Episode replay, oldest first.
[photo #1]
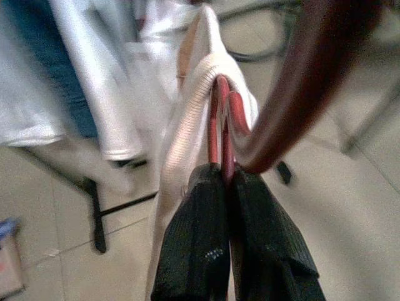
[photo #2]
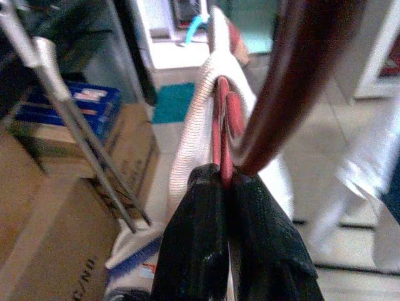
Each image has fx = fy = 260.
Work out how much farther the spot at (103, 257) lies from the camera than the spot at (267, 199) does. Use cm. 73.5
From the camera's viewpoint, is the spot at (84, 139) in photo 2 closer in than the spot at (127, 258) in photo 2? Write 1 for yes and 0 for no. 1
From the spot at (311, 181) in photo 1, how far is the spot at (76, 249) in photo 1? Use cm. 79.1
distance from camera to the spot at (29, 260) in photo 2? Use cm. 54.9
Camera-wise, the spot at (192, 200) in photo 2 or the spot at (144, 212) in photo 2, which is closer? spot at (192, 200) in photo 2
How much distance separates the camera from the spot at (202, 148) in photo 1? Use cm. 12.3
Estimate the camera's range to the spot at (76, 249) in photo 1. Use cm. 80.7
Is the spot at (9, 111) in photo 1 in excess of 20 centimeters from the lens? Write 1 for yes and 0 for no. 1
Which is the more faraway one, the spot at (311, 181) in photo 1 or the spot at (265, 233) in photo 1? spot at (311, 181) in photo 1
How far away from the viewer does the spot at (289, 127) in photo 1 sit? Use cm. 6.2
